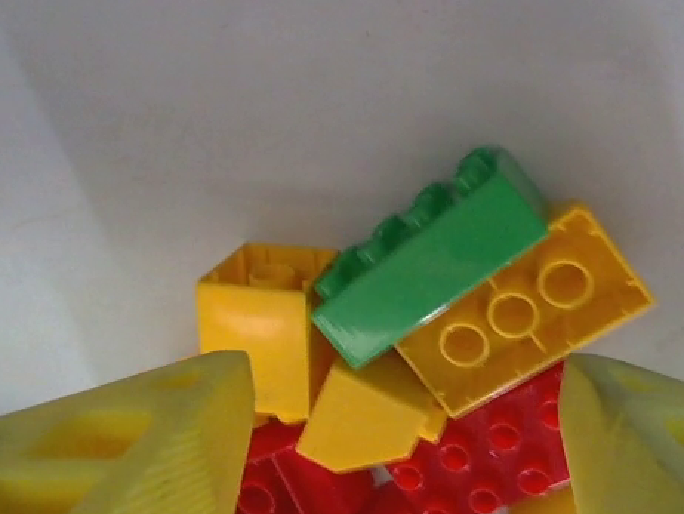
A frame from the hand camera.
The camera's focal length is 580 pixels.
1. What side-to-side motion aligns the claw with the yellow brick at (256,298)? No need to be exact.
left: 4 centimetres
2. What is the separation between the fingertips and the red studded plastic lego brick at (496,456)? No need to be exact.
around 9 centimetres
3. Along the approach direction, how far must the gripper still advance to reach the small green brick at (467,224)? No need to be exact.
around 5 centimetres
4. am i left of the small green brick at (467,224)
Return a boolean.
true
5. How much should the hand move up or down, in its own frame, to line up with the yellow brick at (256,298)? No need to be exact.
down: 3 centimetres
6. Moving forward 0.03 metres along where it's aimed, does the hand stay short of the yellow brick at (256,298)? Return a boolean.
true
